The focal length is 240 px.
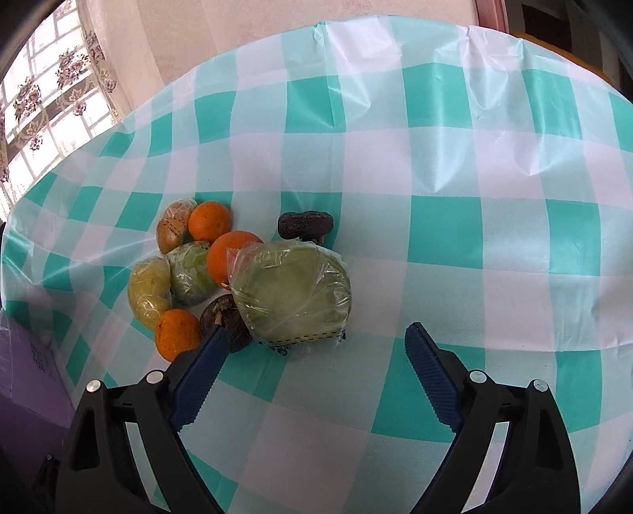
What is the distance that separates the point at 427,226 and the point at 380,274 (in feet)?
0.174

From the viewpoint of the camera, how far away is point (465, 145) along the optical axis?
15.1 cm

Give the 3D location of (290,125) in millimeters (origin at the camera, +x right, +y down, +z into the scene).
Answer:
(-26, -127, 201)

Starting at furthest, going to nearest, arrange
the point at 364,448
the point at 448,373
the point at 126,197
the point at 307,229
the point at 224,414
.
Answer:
the point at 126,197 → the point at 307,229 → the point at 224,414 → the point at 364,448 → the point at 448,373

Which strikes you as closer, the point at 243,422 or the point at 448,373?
the point at 448,373

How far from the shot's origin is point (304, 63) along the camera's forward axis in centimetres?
16.6

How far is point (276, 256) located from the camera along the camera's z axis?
113 mm

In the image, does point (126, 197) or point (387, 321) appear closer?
point (387, 321)

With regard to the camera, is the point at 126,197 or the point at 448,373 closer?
the point at 448,373

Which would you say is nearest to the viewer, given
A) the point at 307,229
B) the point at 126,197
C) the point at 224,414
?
the point at 224,414

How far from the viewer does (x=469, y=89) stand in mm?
129

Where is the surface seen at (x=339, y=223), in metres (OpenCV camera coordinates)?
(0.017, -0.031, 0.196)

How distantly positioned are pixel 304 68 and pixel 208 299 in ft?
0.720

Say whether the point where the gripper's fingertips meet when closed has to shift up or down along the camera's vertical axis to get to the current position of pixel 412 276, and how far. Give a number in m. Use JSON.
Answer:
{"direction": "up", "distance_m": 0.027}

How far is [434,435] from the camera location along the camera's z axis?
0.091 metres

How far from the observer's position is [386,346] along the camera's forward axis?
5.14 inches

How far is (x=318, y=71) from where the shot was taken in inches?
6.62

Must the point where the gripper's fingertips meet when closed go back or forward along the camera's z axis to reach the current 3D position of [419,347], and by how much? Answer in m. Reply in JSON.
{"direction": "back", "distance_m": 0.035}

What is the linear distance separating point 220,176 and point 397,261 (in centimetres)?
19.5

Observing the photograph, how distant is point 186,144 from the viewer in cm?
24.0

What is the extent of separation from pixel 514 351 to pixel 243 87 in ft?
1.033

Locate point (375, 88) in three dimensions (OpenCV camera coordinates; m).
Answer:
(0.048, -0.147, 0.164)

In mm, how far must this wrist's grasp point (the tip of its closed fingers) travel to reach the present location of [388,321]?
43

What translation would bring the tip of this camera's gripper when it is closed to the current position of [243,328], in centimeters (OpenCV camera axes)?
(-4.7, 0.4, 1.2)

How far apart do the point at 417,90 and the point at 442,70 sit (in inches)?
1.21

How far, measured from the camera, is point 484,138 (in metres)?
0.141

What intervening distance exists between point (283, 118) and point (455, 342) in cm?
22.8
